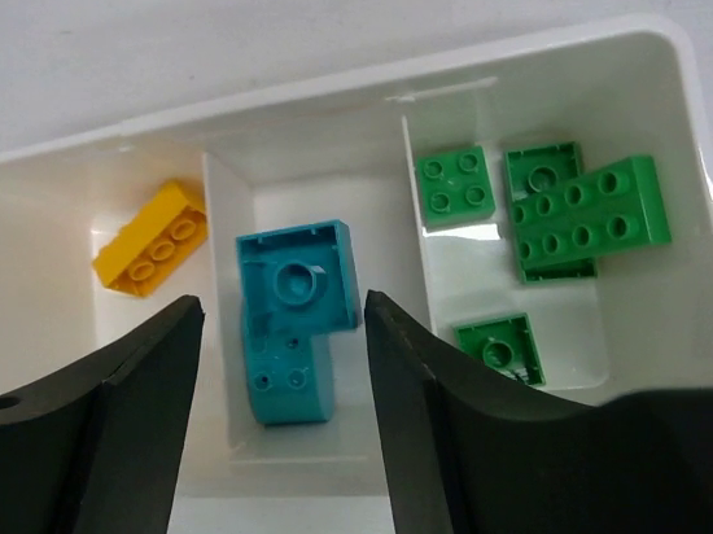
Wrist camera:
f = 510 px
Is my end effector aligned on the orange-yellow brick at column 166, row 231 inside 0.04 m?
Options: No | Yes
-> No
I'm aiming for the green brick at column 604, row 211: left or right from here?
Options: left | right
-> right
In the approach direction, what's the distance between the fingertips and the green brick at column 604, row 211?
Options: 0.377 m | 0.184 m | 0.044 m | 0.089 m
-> 0.044 m
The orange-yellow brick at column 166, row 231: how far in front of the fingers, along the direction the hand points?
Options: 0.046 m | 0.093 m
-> 0.093 m
